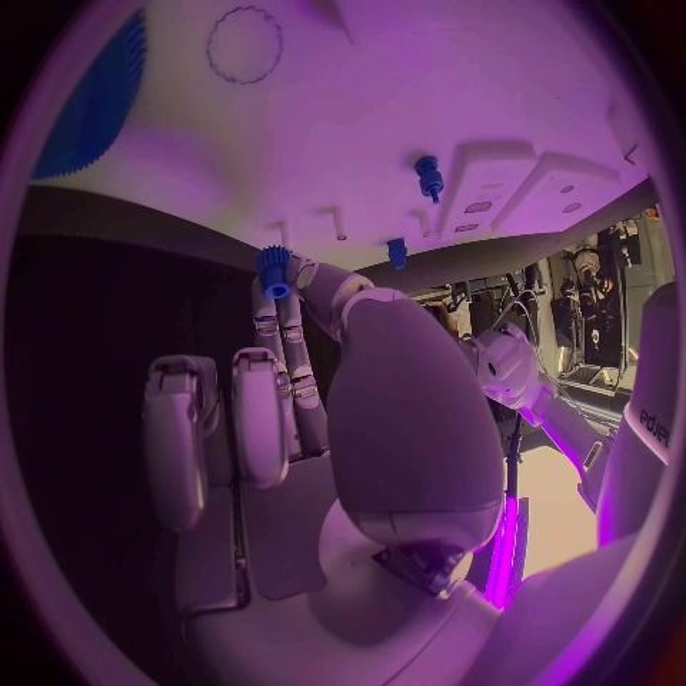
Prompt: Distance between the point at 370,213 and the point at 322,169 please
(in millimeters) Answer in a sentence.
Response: A string stretched from the point at 370,213 to the point at 322,169 would measure 63 mm.

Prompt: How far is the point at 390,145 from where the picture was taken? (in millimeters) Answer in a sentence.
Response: From the lens, the point at 390,145 is about 78 mm away.

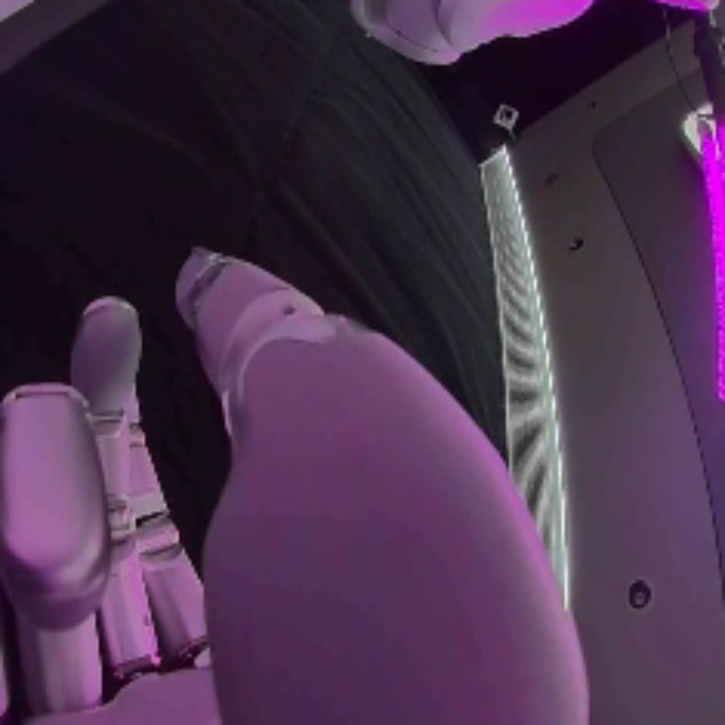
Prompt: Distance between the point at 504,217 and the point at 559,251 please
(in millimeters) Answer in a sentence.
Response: A string stretched from the point at 504,217 to the point at 559,251 would measure 505 mm.

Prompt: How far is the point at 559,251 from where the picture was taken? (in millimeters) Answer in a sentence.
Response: From the lens, the point at 559,251 is about 2109 mm away.

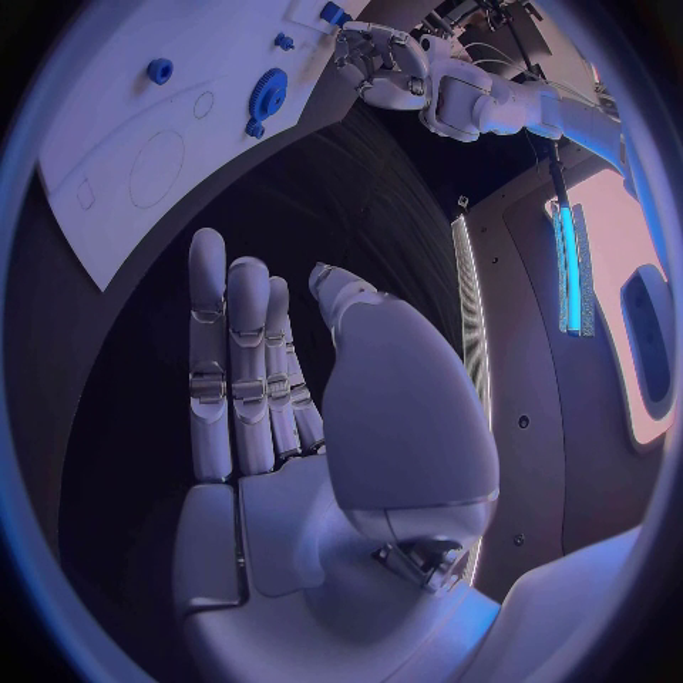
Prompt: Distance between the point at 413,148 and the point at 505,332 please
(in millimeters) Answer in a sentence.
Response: A string stretched from the point at 413,148 to the point at 505,332 would measure 2243 mm.

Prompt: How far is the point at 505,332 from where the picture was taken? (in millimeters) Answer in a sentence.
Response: From the lens, the point at 505,332 is about 1210 mm away.

